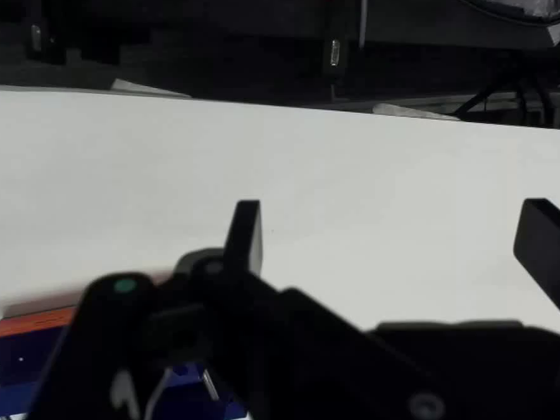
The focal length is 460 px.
**What distance separates the holder located at (14, 353) from the camera? I need it in cm.**
It's roughly 37.8 cm from the lens.

**Please report the distance between the lens and pixel (401, 127). I need it in cm.**
About 32.8 cm.

**What is the distance between the camera and pixel (340, 249)? I need it in cm.**
I'd estimate 35.6 cm.

**how far pixel (509, 178) from the holder located at (14, 353)
I need it in cm.**
Straight line: 40.2 cm.

**Which is closer: pixel (100, 249), pixel (154, 346)?**
Pixel (154, 346) is closer.

**Based on this photo, what's the distance between pixel (100, 249) and pixel (165, 99)? I need it in cm.**
Estimated: 13.2 cm.

